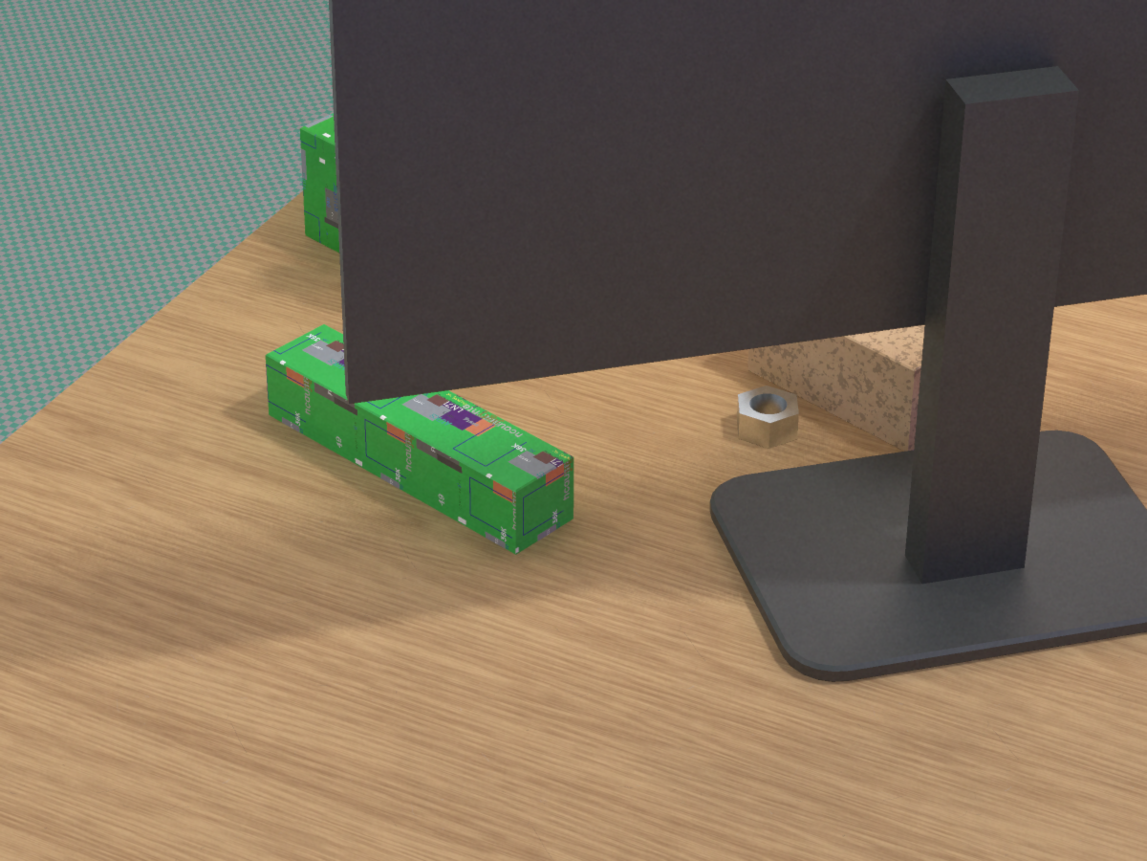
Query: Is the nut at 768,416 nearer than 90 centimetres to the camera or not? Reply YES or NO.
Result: NO.
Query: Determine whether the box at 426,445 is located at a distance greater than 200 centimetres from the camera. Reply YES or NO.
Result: NO.
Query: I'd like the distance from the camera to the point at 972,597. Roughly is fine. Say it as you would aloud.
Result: One hundred forty-eight centimetres.
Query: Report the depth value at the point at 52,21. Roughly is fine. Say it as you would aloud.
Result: Three hundred ninety-six centimetres.
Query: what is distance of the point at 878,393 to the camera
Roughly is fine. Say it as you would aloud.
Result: One hundred sixty centimetres.
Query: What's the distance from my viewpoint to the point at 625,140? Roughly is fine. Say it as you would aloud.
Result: One hundred thirty-three centimetres.
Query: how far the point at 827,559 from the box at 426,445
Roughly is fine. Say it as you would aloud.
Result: Twenty-one centimetres.
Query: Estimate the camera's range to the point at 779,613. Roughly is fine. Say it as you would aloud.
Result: One hundred forty-six centimetres.
